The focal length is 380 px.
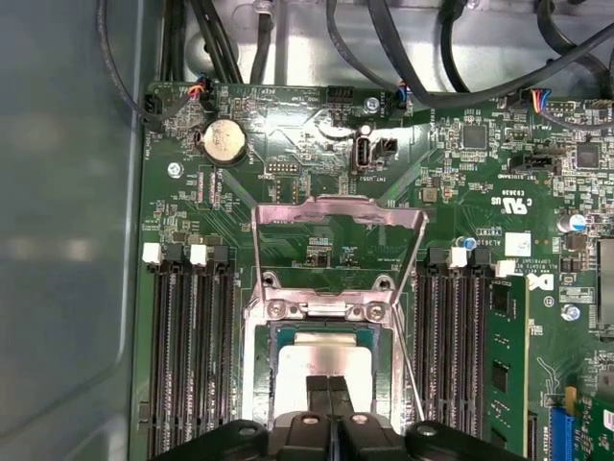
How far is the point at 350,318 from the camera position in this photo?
178 mm

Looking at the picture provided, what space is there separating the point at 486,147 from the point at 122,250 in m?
0.18

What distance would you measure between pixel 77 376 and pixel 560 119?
24.5 centimetres

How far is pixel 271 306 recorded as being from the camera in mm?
178

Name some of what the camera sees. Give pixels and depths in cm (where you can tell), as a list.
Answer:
- cpu (320, 358): 17.4 cm
- motherboard (288, 134): 18.6 cm
- socket (258, 375): 17.9 cm
- load plate (337, 209)

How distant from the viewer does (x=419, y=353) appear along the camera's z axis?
0.592 ft

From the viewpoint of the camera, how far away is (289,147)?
18.6cm

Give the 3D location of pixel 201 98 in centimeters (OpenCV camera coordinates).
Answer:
(-4.7, -6.2, 17.2)

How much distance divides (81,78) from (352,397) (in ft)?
0.55

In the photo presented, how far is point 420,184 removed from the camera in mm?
186

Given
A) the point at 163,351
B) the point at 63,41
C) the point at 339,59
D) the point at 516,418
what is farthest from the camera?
the point at 339,59

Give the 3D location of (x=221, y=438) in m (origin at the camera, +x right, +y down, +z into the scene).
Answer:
(-0.021, 0.051, 0.094)

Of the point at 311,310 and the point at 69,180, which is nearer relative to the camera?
the point at 69,180

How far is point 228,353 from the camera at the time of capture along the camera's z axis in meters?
0.18

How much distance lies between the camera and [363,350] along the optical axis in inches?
6.87

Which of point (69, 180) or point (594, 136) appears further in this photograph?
point (594, 136)

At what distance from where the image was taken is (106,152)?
15.4 cm

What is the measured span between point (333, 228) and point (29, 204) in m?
0.12
